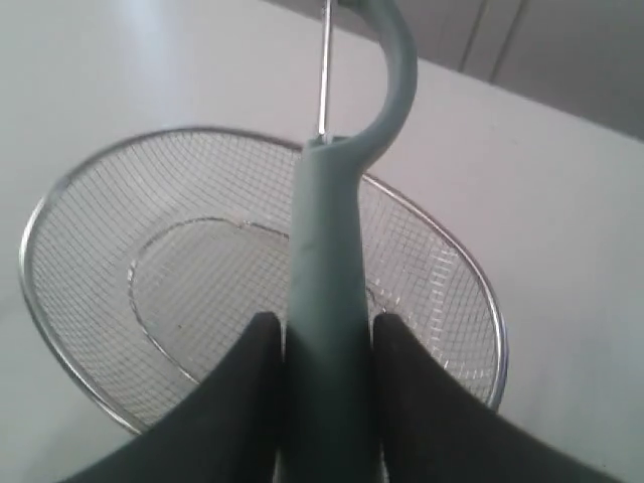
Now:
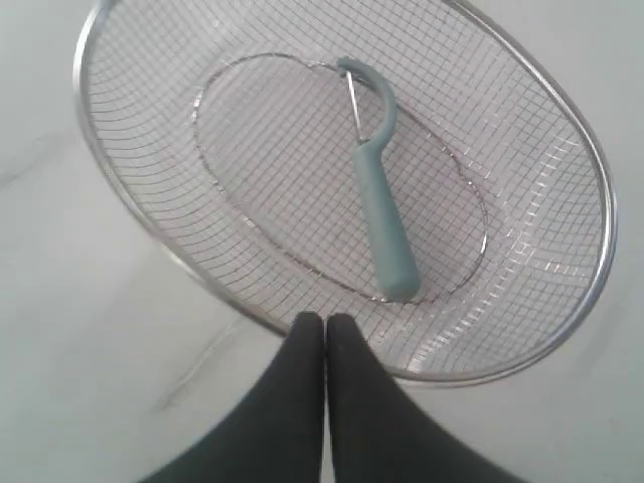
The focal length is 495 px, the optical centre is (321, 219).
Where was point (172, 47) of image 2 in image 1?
[114, 219]
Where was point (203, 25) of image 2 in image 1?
[143, 199]
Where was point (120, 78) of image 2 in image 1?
[63, 244]
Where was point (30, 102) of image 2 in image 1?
out of view
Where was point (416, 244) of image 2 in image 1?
hidden
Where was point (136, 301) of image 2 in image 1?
[61, 462]
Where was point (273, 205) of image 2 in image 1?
[205, 349]
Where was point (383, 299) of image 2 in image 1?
hidden
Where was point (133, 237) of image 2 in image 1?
[63, 395]
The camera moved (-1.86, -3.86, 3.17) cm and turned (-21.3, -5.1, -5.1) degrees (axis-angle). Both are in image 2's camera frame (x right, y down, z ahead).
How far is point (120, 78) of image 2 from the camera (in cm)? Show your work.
In image 1: (63, 244)
Lens distortion: small
With the camera's turn undone = (63, 244) rotated by (21.3, 5.1, 5.1) degrees = (111, 35)
Disparity in y = 35 - 78 = -43 px
Pixels from centre = 35 - 219 = -184 px
Depth = (focal length * move down - pixels from centre * move ahead) / disparity = (495 * (-3.86) - (-184) * 3.17) / (-43) = (-1910.7 - (-583.28)) / (-43) = -1327.42 / (-43) = 30.9 cm
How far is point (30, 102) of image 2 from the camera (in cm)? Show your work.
In image 1: out of view, so can't triangulate
Depth by eye ≈ 33.9 cm
